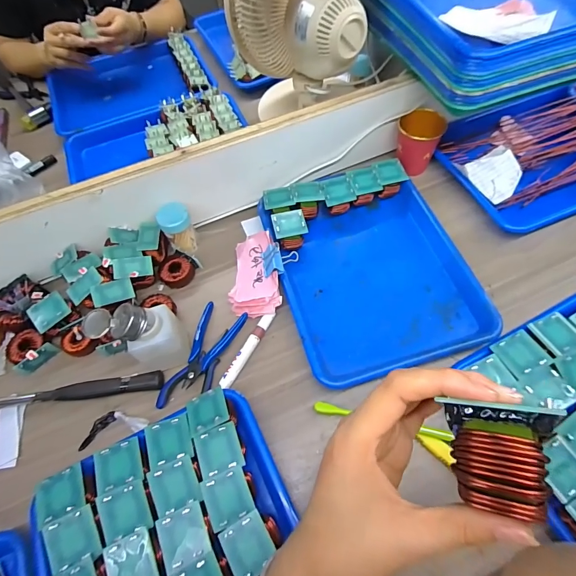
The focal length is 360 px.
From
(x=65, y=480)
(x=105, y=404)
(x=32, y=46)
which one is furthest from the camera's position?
(x=32, y=46)

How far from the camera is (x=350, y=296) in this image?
20.45 inches

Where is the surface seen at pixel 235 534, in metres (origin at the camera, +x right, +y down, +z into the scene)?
(-0.051, 0.237, 0.345)

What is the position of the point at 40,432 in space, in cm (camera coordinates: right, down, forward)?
(-31.1, 18.2, 45.0)

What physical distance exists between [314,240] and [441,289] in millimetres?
201

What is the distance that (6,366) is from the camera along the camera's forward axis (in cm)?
48.4

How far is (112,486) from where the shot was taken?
36.7 centimetres

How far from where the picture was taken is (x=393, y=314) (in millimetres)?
496

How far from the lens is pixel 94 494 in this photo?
36.7 centimetres

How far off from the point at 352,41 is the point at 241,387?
49.3 cm

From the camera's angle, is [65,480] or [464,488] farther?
[65,480]

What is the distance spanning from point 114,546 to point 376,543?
307mm

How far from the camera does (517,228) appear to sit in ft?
1.707

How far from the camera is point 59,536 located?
34.6 cm

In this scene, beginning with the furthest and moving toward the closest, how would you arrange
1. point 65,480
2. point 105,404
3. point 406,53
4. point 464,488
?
point 406,53 > point 105,404 > point 65,480 > point 464,488

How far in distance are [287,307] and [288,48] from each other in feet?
1.304

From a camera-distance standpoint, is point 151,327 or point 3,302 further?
point 3,302

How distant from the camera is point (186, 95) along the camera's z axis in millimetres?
714

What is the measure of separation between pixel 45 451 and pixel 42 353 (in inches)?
4.89

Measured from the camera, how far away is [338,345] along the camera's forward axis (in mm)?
471

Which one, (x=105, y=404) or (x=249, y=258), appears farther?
(x=249, y=258)

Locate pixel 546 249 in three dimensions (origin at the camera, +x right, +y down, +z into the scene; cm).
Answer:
(38.3, -5.7, 53.0)

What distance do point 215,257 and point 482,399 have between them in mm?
473
